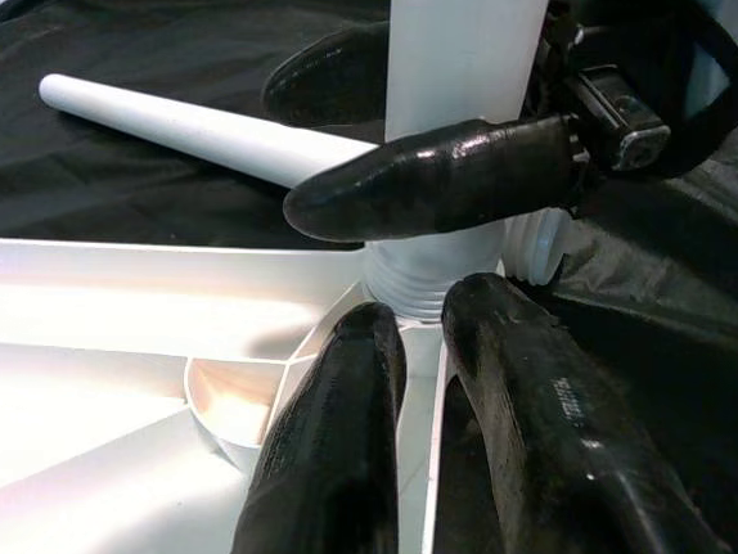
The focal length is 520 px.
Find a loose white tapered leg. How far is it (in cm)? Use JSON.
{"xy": [193, 136], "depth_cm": 30.8}
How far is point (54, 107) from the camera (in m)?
0.367
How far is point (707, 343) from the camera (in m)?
0.200
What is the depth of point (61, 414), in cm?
19.6
